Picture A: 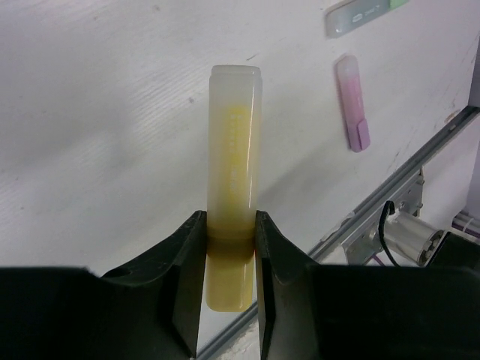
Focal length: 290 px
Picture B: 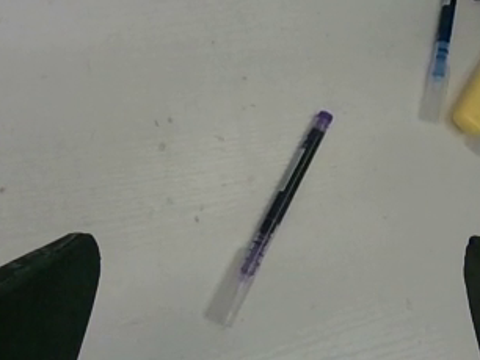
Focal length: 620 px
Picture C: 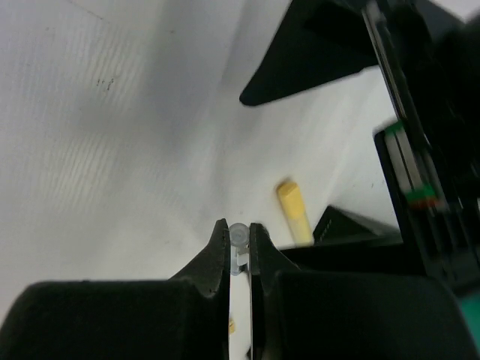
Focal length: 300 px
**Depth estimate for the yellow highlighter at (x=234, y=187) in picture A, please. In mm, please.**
128

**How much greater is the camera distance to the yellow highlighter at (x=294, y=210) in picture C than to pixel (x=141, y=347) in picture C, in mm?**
290

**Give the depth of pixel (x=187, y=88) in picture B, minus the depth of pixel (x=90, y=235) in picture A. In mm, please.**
134

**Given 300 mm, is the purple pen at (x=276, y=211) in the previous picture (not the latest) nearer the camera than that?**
No

